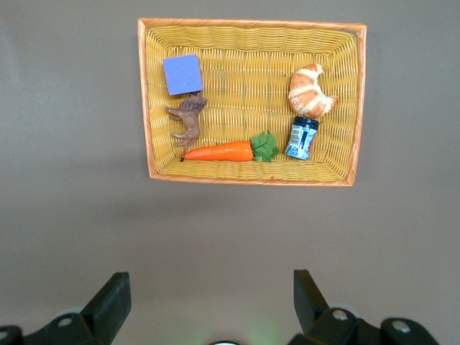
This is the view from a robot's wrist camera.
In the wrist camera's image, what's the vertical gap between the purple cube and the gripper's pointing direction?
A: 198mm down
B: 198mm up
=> B
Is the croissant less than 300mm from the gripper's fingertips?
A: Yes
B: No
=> B
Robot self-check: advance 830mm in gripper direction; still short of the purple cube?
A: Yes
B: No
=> B
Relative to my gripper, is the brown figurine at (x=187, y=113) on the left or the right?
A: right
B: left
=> B
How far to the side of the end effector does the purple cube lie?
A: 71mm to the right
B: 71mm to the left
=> B
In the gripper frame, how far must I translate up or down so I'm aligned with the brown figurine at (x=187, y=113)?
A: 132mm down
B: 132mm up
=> B
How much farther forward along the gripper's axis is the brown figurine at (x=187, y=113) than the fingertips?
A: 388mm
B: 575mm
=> A
